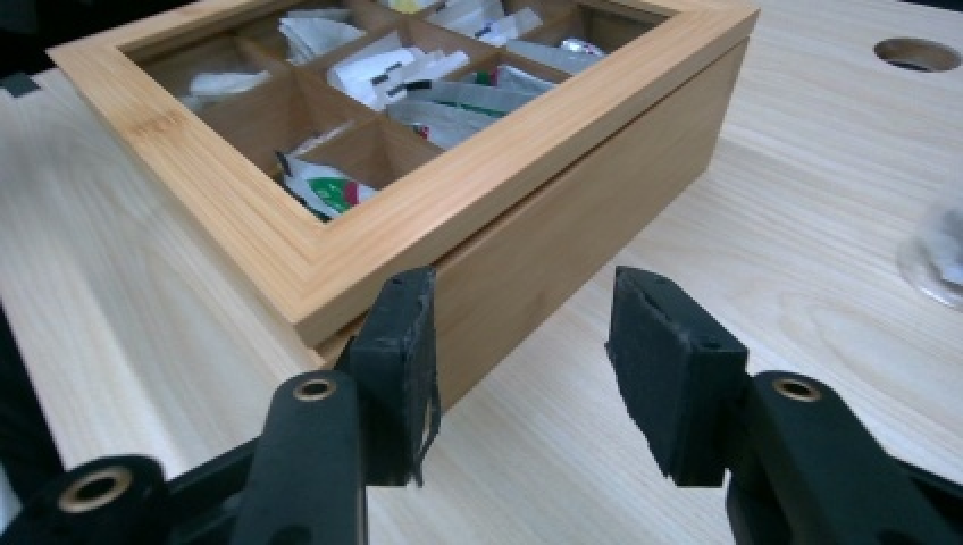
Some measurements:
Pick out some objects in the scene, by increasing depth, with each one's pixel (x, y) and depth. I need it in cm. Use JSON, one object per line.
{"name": "wooden compartment box", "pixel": [512, 219], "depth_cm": 15.6}
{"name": "tea bag packet", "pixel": [325, 191], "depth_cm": 17.5}
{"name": "tea bag packet", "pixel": [487, 101], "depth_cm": 19.7}
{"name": "tea bag packet", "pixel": [444, 126], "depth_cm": 19.8}
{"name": "tea bag packet", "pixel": [509, 78], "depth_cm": 21.3}
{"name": "clear plastic cup", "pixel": [930, 260], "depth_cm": 21.8}
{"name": "tea bag packet", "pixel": [941, 237], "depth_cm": 21.8}
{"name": "tea bag packet", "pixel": [564, 60], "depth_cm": 22.0}
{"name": "tea bag packet", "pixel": [205, 89], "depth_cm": 24.1}
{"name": "tea bag packet", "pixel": [375, 76], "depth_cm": 24.6}
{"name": "tea bag packet", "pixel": [578, 46], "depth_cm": 24.6}
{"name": "tea bag packet", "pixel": [310, 32], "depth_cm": 25.2}
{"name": "tea bag packet", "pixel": [523, 21], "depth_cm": 27.6}

